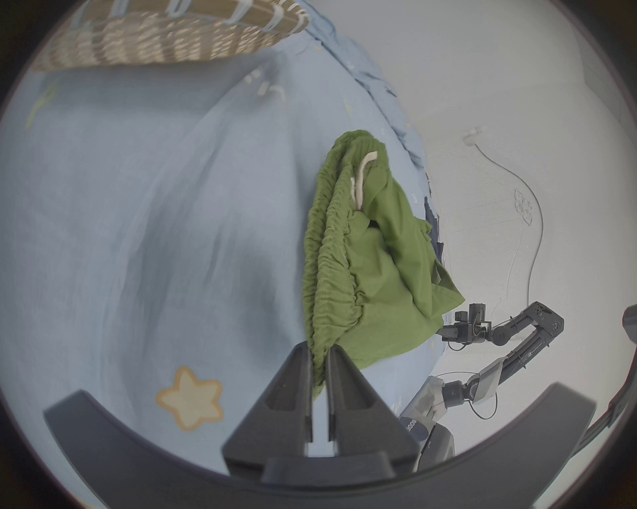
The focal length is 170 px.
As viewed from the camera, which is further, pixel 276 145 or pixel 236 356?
pixel 276 145

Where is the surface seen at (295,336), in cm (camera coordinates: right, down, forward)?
(-1.6, 5.7, 11.2)

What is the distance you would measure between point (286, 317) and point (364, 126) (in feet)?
1.278

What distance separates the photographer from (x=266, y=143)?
0.119 metres

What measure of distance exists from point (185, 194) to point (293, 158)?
9.6cm

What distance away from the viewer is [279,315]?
107 millimetres

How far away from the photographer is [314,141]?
0.165 metres

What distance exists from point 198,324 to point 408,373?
0.369 m

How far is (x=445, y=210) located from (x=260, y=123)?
117.3 centimetres

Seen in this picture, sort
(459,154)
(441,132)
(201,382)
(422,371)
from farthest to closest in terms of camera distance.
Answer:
(441,132) → (459,154) → (422,371) → (201,382)

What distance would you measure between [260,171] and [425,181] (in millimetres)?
1099

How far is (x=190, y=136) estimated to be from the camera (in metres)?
0.077

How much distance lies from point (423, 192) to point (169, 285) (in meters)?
0.937

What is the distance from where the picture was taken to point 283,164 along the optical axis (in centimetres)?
12.9

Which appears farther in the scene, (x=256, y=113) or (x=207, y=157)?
(x=256, y=113)

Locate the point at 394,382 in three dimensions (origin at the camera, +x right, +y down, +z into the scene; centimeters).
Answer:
(12.0, 20.1, 21.8)

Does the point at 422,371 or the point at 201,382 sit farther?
the point at 422,371

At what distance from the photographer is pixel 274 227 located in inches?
4.54

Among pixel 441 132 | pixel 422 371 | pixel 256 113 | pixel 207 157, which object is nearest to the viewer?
pixel 207 157

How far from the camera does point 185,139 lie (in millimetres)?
74

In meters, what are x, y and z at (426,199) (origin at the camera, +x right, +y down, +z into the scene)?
(0.521, -0.264, 0.727)

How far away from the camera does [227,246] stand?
9.0 centimetres

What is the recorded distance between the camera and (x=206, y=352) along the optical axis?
0.071m
